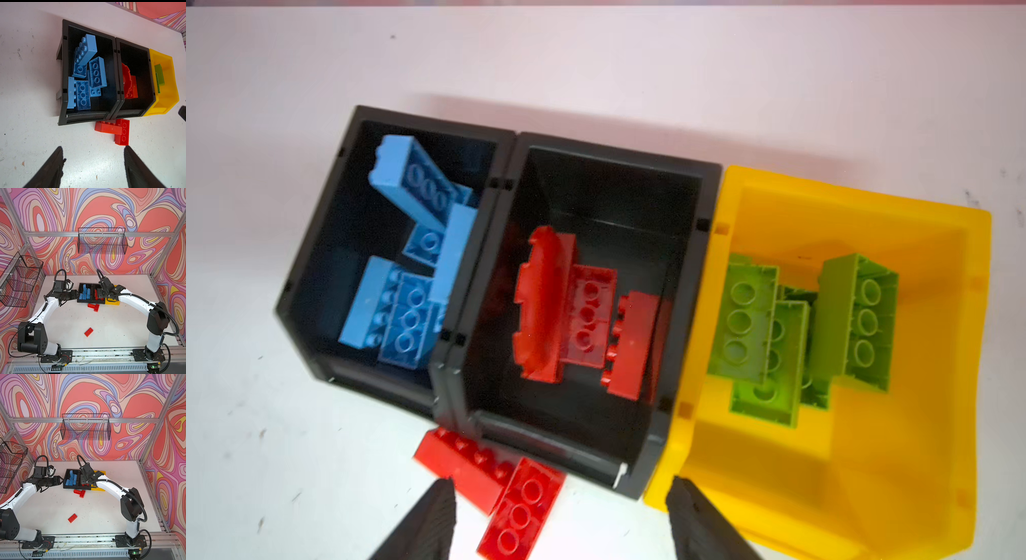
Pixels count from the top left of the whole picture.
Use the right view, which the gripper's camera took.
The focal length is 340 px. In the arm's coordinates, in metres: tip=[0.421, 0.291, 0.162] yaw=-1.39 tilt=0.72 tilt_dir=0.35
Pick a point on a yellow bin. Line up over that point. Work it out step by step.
Yellow bin: pixel (881, 474)
Spot straight below the gripper: (592, 445)
Offset right in the image: about 0.147 m
Offset up in the image: about -0.009 m
Image right, in the arm's axes = (cos(yaw), sin(yaw)) = (cos(-1.39), sin(-1.39)) = (0.180, -0.984)
Image up, in the arm's axes = (-sin(yaw), cos(yaw)) = (0.984, 0.180)
Move = offset right * image right + offset up * image up = 0.147 * (0.180, -0.984) + (-0.009) * (0.984, 0.180) = (0.018, -0.146) m
New position = tip + move = (0.421, 0.291) + (0.018, -0.146) = (0.439, 0.145) m
Length of the move = sqrt(0.018^2 + (-0.146)^2) = 0.147 m
Lined up already (within 0.02 m)? 0.147 >= 0.02, so no
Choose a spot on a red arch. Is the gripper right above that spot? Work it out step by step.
Red arch: pixel (538, 311)
Spot straight below the gripper: (592, 445)
Offset right in the image: about -0.031 m
Offset up in the image: about 0.072 m
Image right, in the arm's axes = (cos(yaw), sin(yaw)) = (cos(-1.39), sin(-1.39)) = (0.180, -0.984)
Image up, in the arm's axes = (-sin(yaw), cos(yaw)) = (0.984, 0.180)
Move = offset right * image right + offset up * image up = -0.031 * (0.180, -0.984) + 0.072 * (0.984, 0.180) = (0.065, 0.043) m
New position = tip + move = (0.421, 0.291) + (0.065, 0.043) = (0.486, 0.334) m
Length of the move = sqrt(0.065^2 + 0.043^2) = 0.078 m
Lined up (within 0.02 m)? 0.078 >= 0.02, so no
